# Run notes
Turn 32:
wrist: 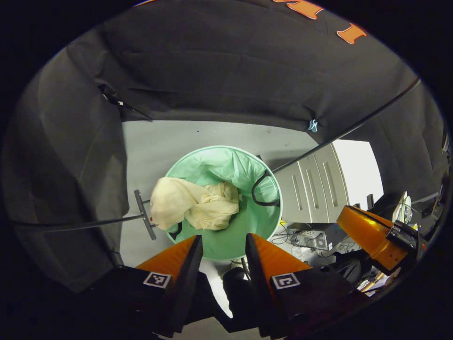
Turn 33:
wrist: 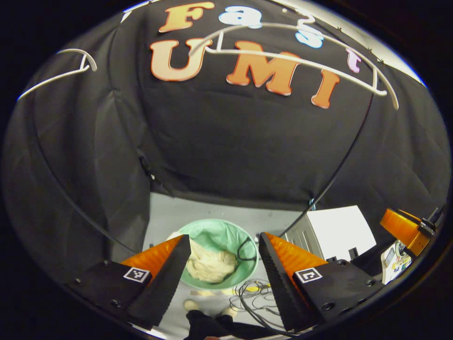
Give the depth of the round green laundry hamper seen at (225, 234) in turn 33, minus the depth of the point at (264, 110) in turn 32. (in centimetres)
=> -13.4 cm
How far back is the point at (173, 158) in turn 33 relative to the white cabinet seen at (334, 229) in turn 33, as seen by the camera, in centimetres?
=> 35.9 cm
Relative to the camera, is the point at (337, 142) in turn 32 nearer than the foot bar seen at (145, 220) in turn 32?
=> yes
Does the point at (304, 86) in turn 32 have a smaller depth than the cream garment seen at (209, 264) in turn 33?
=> yes
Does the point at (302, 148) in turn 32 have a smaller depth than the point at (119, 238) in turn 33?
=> no
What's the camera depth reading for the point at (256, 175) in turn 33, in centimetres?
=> 105.7 cm
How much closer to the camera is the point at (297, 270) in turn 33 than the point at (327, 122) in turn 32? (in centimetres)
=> 80.7 cm
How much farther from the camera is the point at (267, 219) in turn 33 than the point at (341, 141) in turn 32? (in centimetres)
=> 64.6 cm
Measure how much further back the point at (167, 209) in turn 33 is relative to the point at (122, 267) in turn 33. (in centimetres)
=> 102.6 cm
